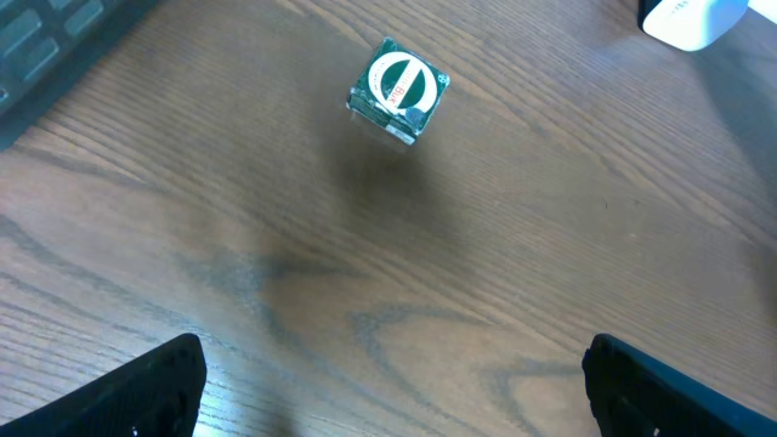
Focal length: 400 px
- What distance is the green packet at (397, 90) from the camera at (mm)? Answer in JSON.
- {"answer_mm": 300}
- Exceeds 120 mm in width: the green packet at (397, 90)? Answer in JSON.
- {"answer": false}
